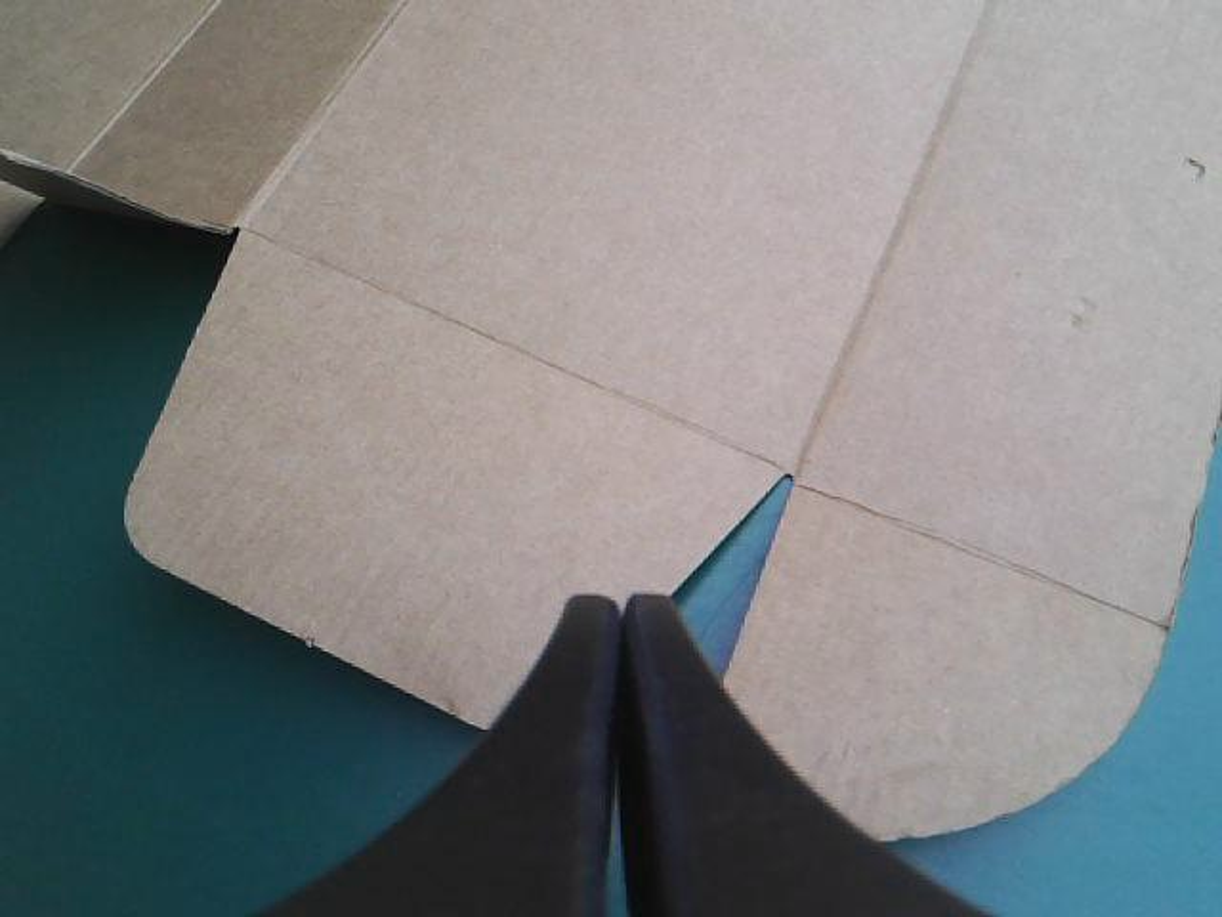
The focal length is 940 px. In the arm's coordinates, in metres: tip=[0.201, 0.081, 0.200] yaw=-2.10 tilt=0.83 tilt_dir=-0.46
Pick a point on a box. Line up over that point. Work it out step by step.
Box: pixel (631, 213)
Where the gripper would land: (646, 767)
Offset right in the image: about -0.005 m
Offset up in the image: about 0.163 m
Image right, in the arm's axes = (cos(yaw), sin(yaw)) = (cos(-2.10), sin(-2.10)) = (-0.505, -0.863)
Image up, in the arm's axes = (-sin(yaw), cos(yaw)) = (0.863, -0.505)
Move = offset right * image right + offset up * image up = -0.005 * (-0.505, -0.863) + 0.163 * (0.863, -0.505) = (0.143, -0.078) m
Goal = tip + move = (0.201, 0.081) + (0.143, -0.078) = (0.344, 0.003) m
Distance to move = sqrt(0.143^2 + (-0.078)^2) = 0.163 m
Lined up to begin with (within 0.02 m)? 0.163 >= 0.02, so no
